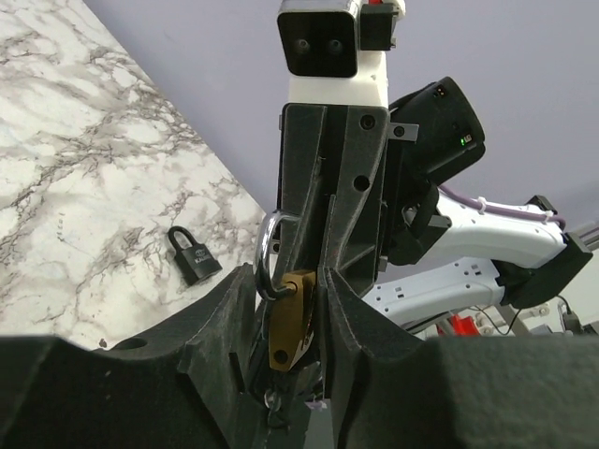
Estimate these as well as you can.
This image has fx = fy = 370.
[INFO] distance from camera to point [524, 238]: 395 millimeters.
[INFO] which farther the black padlock seen at [192, 256] or the brass padlock seen at [290, 319]: The black padlock.
[INFO] closer to viewer point [436, 285] vs point [506, 107]: Point [436, 285].
[INFO] the black padlock seen at [192, 256] / point [564, 410] distance: 504 millimeters.
[INFO] depth margin point [347, 202] over point [157, 345]: 108 millimeters.
[INFO] depth at point [564, 410]: 30 millimeters.
[INFO] distance from camera to point [299, 383]: 557 millimeters.
